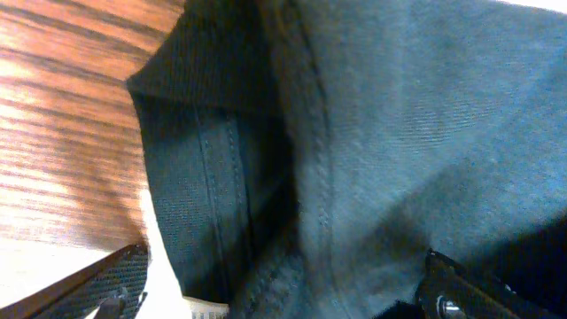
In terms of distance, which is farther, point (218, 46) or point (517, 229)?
point (517, 229)

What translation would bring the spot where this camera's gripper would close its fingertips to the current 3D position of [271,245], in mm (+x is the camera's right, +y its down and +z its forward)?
(-3, -5, 0)

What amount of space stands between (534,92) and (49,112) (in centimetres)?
14.2

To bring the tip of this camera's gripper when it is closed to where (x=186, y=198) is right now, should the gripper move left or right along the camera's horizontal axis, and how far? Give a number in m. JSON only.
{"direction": "left", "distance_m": 0.030}

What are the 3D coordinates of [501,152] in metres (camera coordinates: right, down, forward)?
(0.075, -0.003, 0.098)

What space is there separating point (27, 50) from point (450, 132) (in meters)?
0.118

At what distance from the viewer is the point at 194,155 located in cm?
8.5

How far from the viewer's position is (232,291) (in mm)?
103

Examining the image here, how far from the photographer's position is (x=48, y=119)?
0.250ft

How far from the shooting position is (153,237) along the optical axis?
0.314 ft

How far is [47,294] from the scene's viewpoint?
0.061 meters

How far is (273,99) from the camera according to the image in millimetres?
79

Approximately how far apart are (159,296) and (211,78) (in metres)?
0.082

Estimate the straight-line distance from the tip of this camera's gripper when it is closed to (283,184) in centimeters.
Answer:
2.7

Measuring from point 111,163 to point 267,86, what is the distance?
0.167ft

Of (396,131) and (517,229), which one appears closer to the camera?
(396,131)

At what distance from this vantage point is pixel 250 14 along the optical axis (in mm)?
70

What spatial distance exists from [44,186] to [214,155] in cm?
5.0

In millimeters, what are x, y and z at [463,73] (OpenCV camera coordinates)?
(53, -26, 84)

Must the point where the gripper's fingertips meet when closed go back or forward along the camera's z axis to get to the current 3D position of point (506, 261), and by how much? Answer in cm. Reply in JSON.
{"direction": "forward", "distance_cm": 1.9}

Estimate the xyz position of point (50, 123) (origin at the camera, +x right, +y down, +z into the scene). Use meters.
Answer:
(-0.063, -0.010, 0.077)

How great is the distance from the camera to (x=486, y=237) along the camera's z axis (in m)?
0.110

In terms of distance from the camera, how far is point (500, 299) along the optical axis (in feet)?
0.204

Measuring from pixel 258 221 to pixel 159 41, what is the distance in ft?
0.195

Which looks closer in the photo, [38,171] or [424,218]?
[38,171]
